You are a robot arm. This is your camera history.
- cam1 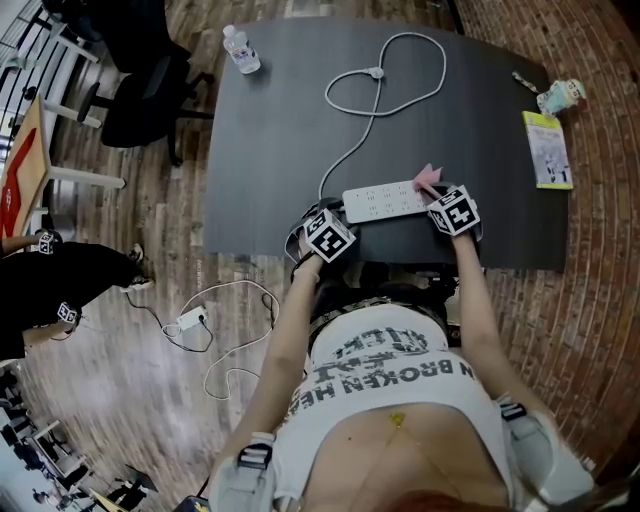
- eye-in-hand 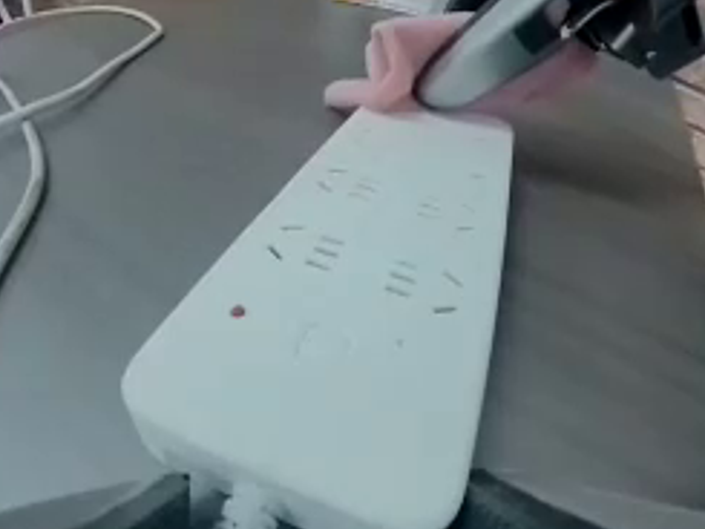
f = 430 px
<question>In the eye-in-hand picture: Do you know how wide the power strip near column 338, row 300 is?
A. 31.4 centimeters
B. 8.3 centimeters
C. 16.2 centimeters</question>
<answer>B. 8.3 centimeters</answer>
